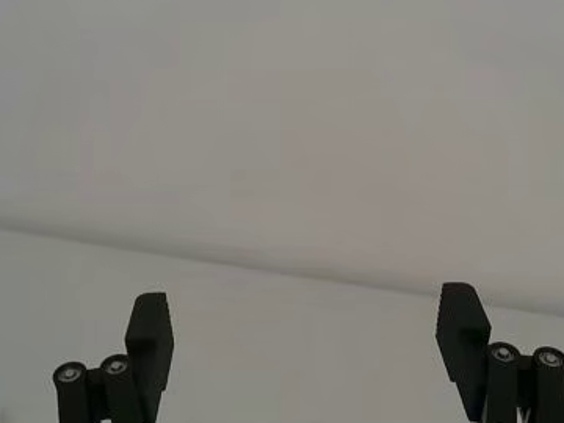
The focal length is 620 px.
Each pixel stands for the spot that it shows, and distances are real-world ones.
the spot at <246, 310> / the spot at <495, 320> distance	0.16 m
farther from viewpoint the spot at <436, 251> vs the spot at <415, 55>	The spot at <436, 251>
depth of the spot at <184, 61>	0.38 m
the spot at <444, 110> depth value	0.37 m
